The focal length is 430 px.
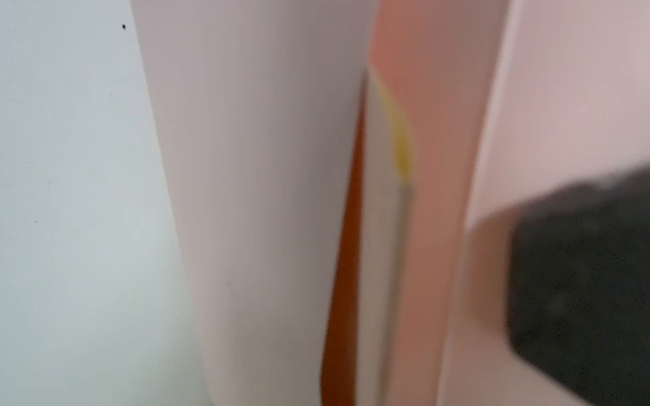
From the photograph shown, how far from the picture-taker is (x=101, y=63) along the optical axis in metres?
0.196

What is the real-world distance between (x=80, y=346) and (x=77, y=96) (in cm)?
11.6

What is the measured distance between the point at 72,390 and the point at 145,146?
12.5 centimetres

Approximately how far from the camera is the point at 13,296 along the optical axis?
20.4 cm

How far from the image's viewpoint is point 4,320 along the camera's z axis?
205 millimetres

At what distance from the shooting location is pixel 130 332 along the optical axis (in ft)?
0.765

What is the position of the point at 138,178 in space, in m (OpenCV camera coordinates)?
(-0.090, -0.011, 0.215)

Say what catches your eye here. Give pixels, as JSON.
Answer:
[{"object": "envelope", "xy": [248, 104]}, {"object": "letter paper", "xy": [384, 271]}]

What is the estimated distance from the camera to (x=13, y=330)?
208mm

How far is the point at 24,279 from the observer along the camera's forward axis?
0.204 m

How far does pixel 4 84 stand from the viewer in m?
0.182

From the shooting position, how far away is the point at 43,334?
8.44 inches

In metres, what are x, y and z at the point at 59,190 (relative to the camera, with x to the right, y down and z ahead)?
(-0.119, -0.005, 0.201)
